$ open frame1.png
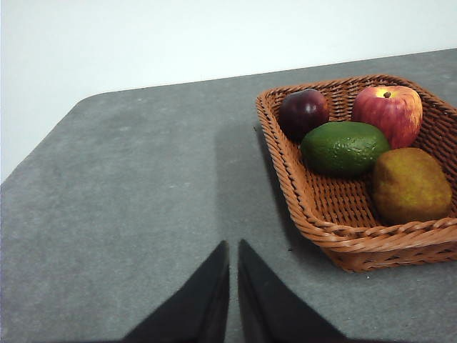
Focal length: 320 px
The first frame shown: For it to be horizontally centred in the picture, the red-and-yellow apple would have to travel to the left.
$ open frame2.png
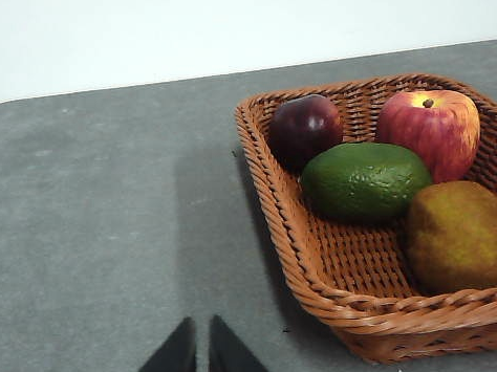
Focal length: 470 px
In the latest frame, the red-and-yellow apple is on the right.
